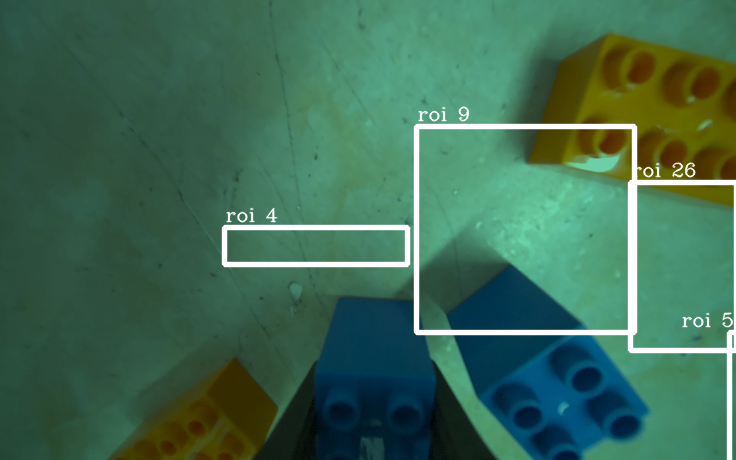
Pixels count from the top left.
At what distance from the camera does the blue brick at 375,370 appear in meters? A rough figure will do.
0.07
